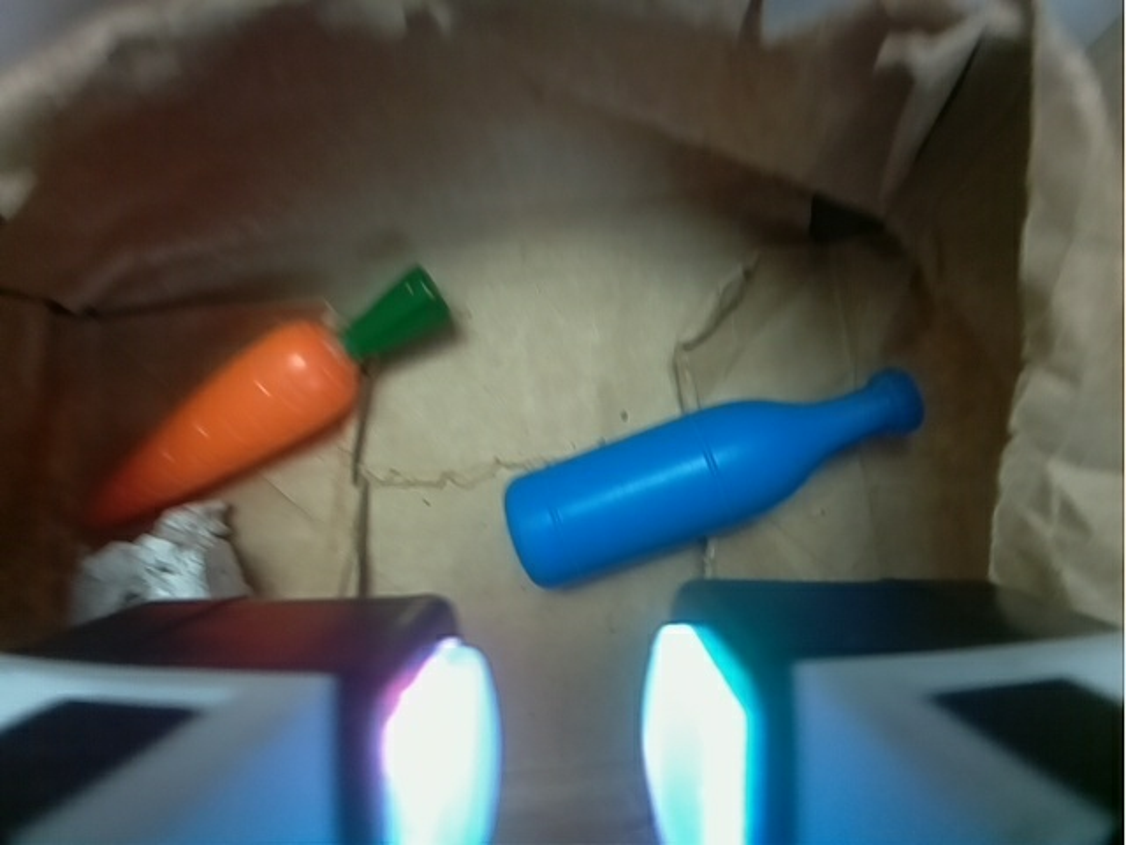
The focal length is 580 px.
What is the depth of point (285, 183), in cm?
16.3
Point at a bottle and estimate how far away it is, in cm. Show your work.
Position in the image: (694, 476)
Edge pixels: (512, 541), (920, 397)
Size in pixels = √((920 − 512)² + (541 − 397)²) = 433 px
Actual size ≈ 11.8 cm
Depth = focal length × actual size ÷ size in pixels = 580 × 11.8 ÷ 433 = 15.8 cm
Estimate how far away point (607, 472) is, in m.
0.153
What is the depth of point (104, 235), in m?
0.148
